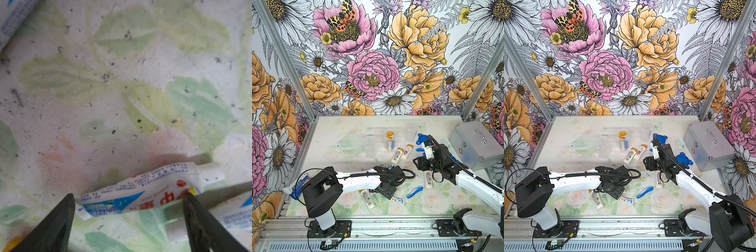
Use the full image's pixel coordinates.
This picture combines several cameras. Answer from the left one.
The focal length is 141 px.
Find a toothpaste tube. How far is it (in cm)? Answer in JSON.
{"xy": [140, 191], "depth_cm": 9.3}
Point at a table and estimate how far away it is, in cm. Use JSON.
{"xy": [130, 87], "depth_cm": 8.9}
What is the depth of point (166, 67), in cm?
8.5
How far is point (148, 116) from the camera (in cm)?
9.2
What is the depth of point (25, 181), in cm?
11.2
